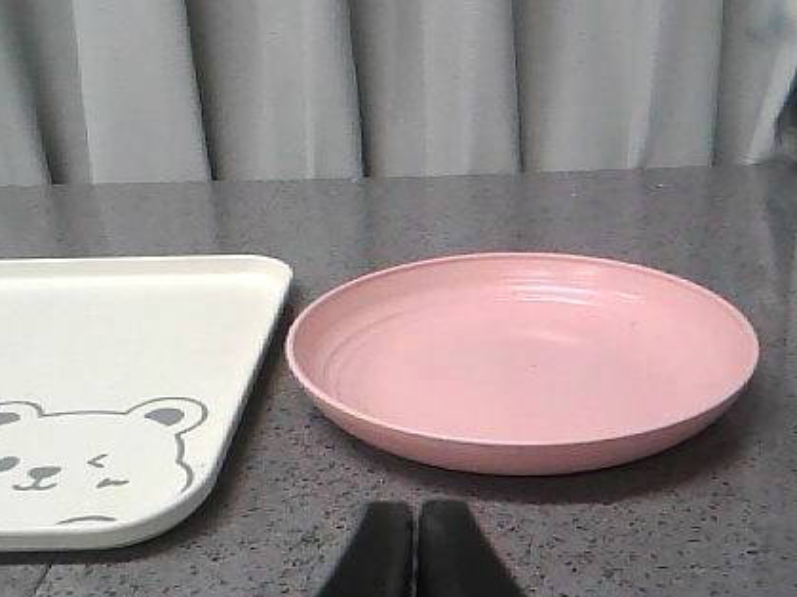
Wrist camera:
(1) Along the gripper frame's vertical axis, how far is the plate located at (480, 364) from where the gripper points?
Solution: 9.4 cm down
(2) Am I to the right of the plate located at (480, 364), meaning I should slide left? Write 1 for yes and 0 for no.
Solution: 0
